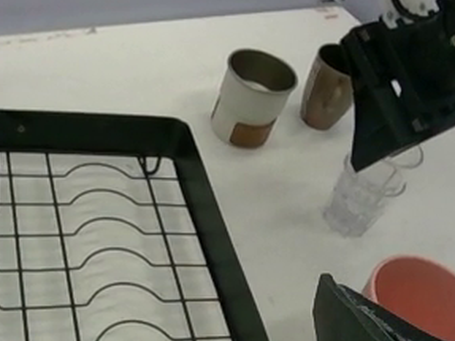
To centre the salmon-pink tumbler in the photo, should the salmon-pink tumbler be slid left or right, as seen from the camera?
=> left
If the cream-and-brown cup at (254, 97) stays put and the salmon-pink tumbler is nudged so they touch, which way is the salmon-pink tumbler nudged, right or left, as the camera sees it?
=> left
If I want a cropped picture showing the small brown cup at (330, 86) without the cream-and-brown cup at (254, 97), should I cut from the right or left side?
=> left
A time-of-flight sensor at the camera times light round trips. Which gives the shorter round trip: the salmon-pink tumbler or the small brown cup at (330, 86)?
=> the salmon-pink tumbler
Sorting items by how far they are from the camera, closest first, does the salmon-pink tumbler come after the small brown cup at (330, 86)?
=> no
Viewing this photo on a small screen that starts at the top and scrolls down, which of the salmon-pink tumbler or the cream-and-brown cup at (254, 97) comes into view last?
=> the salmon-pink tumbler
